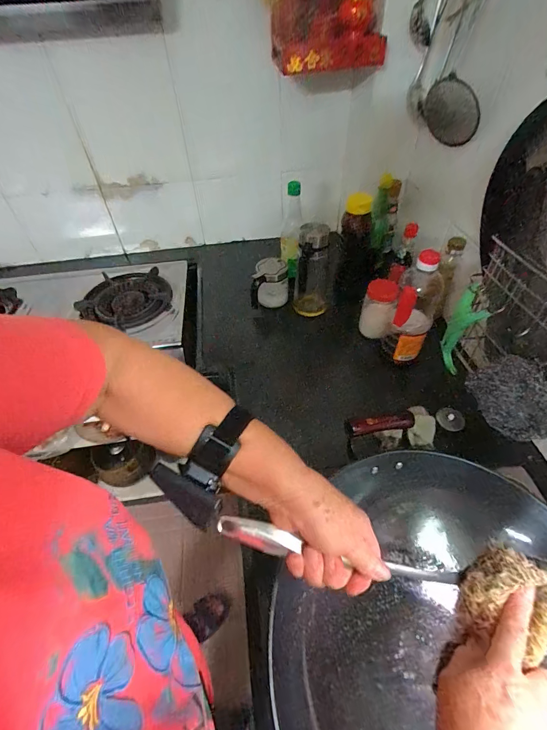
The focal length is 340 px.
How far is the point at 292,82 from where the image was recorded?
2.231ft

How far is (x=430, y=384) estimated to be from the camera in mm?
675

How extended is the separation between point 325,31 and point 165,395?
0.73m

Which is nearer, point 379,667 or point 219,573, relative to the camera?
point 379,667

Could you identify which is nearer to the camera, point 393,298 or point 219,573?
point 393,298

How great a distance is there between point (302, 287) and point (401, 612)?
62.8cm

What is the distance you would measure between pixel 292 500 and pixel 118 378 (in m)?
0.18

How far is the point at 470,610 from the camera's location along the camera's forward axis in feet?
1.09

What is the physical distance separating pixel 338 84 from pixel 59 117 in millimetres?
639

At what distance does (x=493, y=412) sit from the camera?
1.530 feet

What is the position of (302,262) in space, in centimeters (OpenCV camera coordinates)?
(6.2, -22.1, 73.1)

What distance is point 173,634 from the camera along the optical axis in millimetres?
272

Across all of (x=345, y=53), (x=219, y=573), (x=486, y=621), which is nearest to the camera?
(x=486, y=621)

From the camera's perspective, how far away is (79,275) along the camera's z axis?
0.99 m

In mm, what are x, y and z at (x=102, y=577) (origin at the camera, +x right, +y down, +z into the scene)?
(-117, 145, 231)

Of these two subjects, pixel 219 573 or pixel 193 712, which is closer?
pixel 193 712

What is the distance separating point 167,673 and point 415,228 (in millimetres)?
871

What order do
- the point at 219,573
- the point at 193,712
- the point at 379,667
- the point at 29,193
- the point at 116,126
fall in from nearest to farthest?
the point at 193,712 < the point at 379,667 < the point at 116,126 < the point at 29,193 < the point at 219,573

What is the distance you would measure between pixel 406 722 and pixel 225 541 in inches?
32.15

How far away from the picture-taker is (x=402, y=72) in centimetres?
72.4

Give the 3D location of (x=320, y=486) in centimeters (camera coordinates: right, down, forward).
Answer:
(4.3, 10.9, 30.6)

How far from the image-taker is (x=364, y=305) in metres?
0.73

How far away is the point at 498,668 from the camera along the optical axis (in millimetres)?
277
